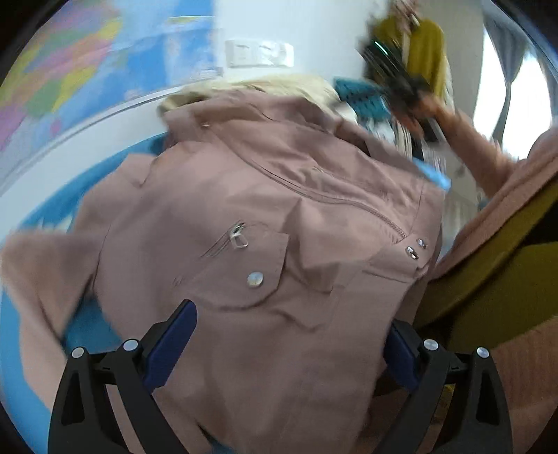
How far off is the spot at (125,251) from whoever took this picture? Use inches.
7.7 inches
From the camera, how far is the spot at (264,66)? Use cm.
52.0 centimetres
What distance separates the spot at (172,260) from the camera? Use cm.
19.7 centimetres
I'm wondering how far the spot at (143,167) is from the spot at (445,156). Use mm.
2276 millimetres
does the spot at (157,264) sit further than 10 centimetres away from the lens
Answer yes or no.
yes
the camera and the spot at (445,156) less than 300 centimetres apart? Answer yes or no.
yes
